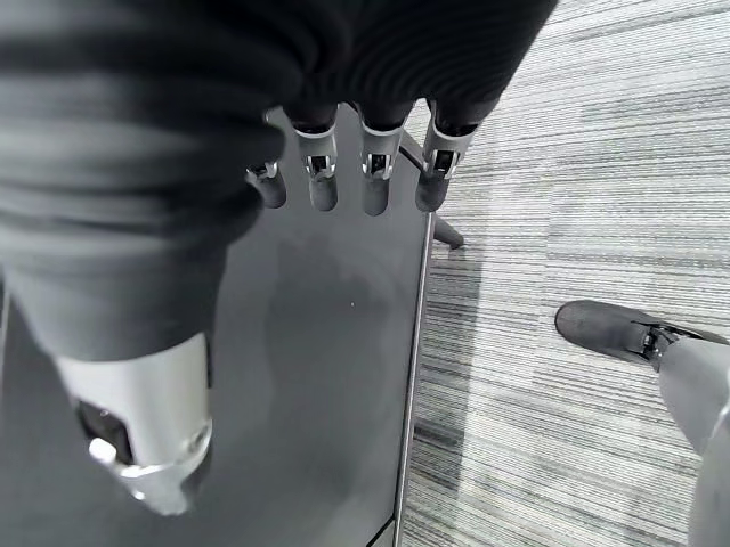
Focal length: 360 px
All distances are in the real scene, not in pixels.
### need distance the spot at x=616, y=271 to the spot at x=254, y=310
about 50.4 centimetres

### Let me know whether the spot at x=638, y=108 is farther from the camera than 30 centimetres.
yes

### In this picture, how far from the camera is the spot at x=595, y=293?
about 49.8 centimetres

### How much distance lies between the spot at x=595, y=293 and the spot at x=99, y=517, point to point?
about 57.3 centimetres

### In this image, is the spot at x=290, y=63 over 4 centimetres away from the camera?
yes

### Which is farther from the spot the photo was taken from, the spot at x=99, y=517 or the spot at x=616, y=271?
the spot at x=616, y=271

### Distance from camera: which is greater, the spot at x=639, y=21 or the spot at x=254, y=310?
the spot at x=639, y=21

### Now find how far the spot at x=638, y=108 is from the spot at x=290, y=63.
about 61.9 centimetres

